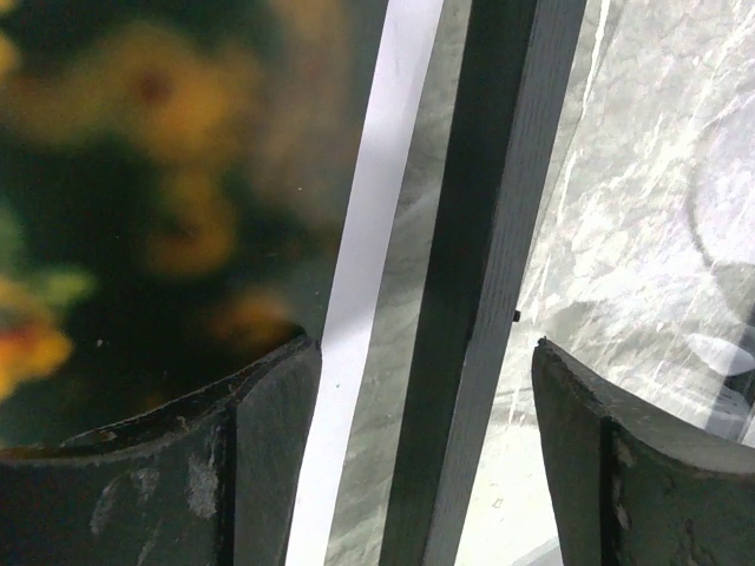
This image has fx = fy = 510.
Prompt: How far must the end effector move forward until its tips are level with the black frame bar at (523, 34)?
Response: ~5.3 cm

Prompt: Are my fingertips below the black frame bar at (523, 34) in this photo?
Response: yes

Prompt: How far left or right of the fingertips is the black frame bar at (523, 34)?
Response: 2.6 cm right

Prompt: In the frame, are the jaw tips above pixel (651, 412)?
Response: yes

